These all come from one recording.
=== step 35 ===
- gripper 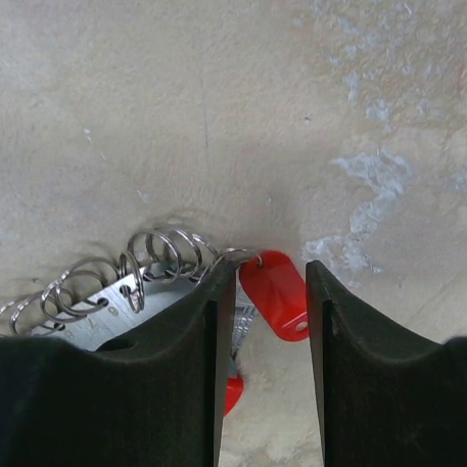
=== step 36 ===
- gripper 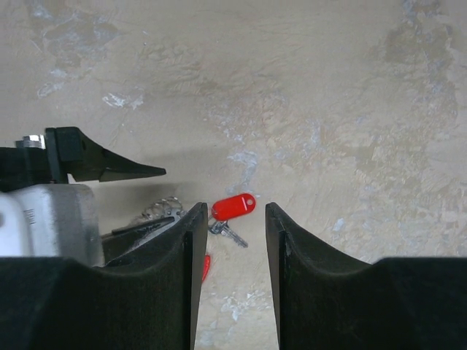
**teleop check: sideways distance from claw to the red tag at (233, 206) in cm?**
0.4 cm left

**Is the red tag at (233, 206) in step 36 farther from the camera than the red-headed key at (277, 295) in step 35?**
yes

